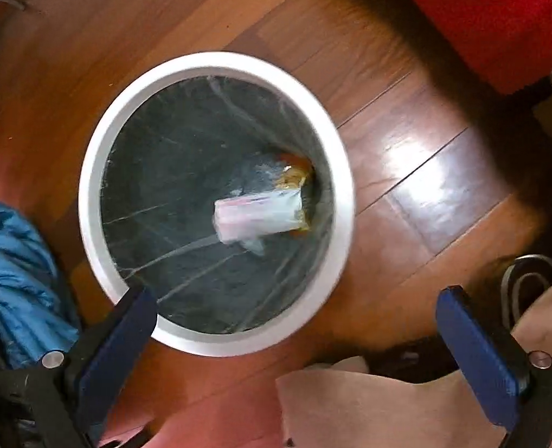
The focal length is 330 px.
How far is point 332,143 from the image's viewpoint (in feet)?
0.72

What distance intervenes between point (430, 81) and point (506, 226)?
25.2cm

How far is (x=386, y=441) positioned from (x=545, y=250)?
1.312ft

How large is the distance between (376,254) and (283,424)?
35.4cm

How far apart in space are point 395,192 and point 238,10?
42.1 centimetres

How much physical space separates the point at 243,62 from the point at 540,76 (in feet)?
0.99

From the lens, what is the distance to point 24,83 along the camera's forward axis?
69.3 centimetres

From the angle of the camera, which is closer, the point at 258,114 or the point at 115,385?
the point at 115,385

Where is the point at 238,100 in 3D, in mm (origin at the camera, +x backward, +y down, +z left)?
(-295, -114, 35)

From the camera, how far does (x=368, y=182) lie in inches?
18.77

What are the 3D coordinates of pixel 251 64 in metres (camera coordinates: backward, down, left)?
(-0.233, -0.120, 0.020)

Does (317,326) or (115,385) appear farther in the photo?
(317,326)

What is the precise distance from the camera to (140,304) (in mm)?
100

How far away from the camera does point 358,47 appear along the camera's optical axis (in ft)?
1.52

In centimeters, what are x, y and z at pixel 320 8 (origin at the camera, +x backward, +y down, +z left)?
(-47.4, -36.0, -7.1)

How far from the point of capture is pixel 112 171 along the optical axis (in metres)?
0.30

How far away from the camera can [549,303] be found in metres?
0.24

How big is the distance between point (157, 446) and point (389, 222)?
0.71 meters

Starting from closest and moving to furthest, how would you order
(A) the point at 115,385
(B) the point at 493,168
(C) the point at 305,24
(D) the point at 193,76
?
(A) the point at 115,385
(D) the point at 193,76
(B) the point at 493,168
(C) the point at 305,24

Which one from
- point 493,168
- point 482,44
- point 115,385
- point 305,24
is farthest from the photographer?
point 305,24

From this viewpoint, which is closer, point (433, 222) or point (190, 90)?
point (190, 90)

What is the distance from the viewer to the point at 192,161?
0.40 m

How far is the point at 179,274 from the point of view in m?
0.36
